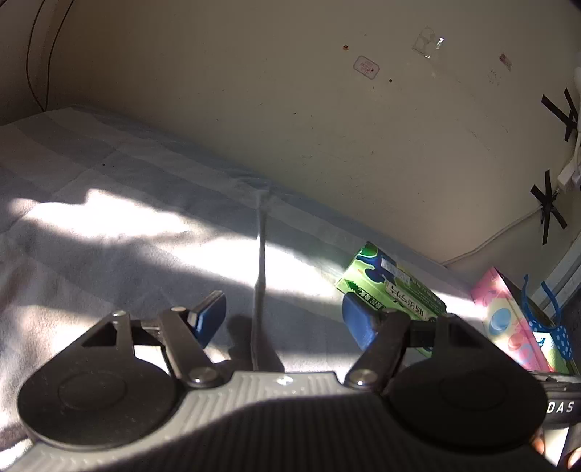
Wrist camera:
Input: Depth check: is the beige wall at (291, 109) in front of the spot at pixel (147, 181) from the camera's point of view?
Options: No | Yes
Output: No
Input: Depth check: is the spot at pixel (164, 142) in front of the spot at pixel (76, 265) from the camera's point of view?
Options: Yes | No
Output: No
Input: Depth check: is the spot at pixel (163, 17) in front of the spot at pixel (254, 266) from the camera's point of view?
Options: No | Yes
Output: No
Input: Depth check: is the spot at pixel (102, 235) in front of the spot at pixel (254, 82) from the camera's point of view?
Options: No | Yes
Output: Yes
Input: Checking: how far is the beige wall at (291, 109) from the spot at pixel (147, 181)?
Options: 38.3 cm | 21.8 cm
Output: 21.8 cm
